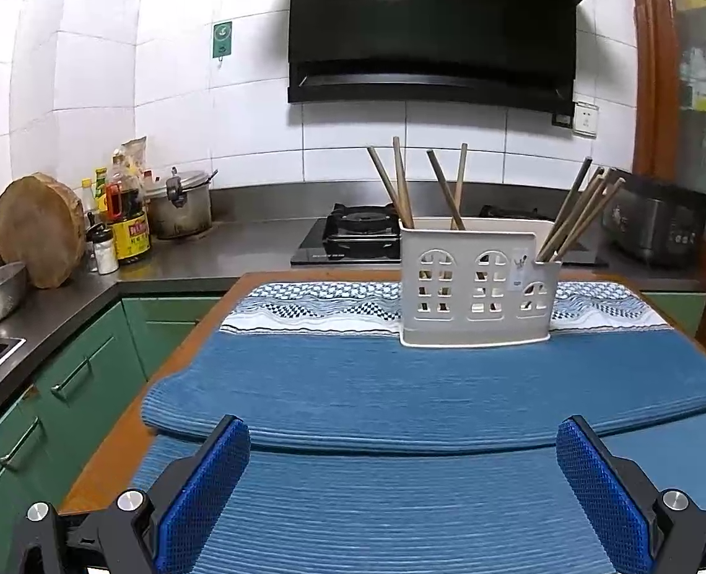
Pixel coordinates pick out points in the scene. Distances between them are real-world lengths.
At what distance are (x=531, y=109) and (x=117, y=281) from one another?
125.1cm

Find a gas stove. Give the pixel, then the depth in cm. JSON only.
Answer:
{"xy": [358, 224], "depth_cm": 95.4}

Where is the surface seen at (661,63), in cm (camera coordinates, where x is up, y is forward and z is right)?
(81.5, 81.9, 101.8)

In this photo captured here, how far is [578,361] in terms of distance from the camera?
386 mm

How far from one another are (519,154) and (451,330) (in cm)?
95.3

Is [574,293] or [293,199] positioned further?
[293,199]

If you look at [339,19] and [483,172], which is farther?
[483,172]

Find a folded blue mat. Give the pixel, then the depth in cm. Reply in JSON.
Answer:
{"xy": [443, 393], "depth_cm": 35.9}

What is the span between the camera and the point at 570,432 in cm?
9.0

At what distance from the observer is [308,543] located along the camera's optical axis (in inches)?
8.76

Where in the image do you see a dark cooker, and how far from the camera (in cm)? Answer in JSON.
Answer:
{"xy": [656, 224], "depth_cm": 73.1}

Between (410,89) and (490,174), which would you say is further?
(490,174)

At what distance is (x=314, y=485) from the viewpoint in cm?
27.3

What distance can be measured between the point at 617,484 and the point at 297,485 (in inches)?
10.29

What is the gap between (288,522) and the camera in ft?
0.784

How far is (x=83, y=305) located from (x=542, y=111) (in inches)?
55.30

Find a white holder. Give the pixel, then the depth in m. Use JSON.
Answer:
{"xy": [478, 295], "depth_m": 0.412}

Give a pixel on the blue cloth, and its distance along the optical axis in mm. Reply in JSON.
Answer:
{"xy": [400, 506], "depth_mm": 249}

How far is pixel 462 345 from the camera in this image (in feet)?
1.434

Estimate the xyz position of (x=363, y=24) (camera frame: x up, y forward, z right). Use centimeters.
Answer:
(77.2, 93.0, 0.4)

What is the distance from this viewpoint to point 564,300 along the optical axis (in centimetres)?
53.7

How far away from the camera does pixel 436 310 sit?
1.391 ft

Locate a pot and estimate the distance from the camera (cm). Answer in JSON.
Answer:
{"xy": [180, 208], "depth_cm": 104.6}
